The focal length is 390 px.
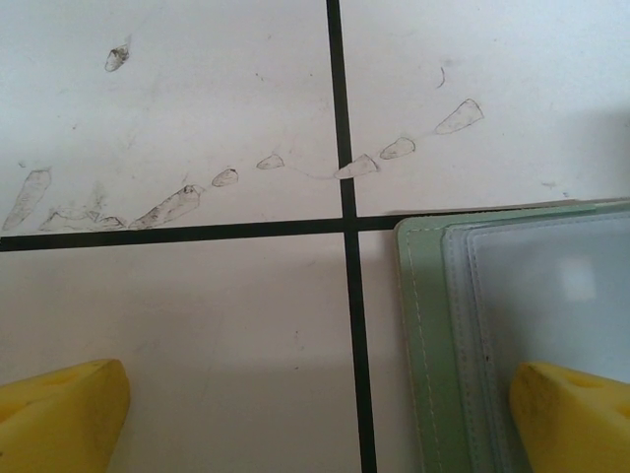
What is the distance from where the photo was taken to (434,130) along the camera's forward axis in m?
0.111

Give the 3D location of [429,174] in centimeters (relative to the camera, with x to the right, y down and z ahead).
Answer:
(3.3, -1.8, 11.0)

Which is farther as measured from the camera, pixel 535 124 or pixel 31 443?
pixel 535 124

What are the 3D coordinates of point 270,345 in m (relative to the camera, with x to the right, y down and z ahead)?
(-0.011, 0.028, 0.101)

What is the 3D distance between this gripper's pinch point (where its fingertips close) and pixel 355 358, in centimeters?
1.3

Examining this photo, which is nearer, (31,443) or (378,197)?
(31,443)

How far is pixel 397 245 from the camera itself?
0.348 ft

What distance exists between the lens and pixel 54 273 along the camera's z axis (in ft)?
0.330

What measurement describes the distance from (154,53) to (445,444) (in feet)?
0.433

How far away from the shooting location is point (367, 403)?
0.330 ft

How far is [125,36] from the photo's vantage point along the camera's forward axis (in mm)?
110

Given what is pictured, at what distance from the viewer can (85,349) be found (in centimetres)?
9.9

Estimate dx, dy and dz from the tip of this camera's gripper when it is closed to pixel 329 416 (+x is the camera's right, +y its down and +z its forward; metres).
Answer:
(0.003, 0.011, 0.006)

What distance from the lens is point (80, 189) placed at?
0.104 metres

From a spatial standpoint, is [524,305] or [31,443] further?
[524,305]

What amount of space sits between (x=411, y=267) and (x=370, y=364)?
0.091ft

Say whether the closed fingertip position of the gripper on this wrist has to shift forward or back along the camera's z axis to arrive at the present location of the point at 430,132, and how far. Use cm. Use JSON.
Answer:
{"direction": "forward", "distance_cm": 1.8}

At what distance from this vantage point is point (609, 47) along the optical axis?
0.118 metres

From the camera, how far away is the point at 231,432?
0.098 metres

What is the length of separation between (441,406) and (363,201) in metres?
0.057

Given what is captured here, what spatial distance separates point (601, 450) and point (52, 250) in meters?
0.128

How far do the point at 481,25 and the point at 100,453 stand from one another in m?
0.152

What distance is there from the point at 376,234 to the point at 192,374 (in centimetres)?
6.1

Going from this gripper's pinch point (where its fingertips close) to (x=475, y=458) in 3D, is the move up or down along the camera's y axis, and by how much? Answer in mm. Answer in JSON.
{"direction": "down", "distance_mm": 20}

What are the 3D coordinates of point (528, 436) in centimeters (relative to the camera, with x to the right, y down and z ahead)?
(4.9, 4.5, 8.8)
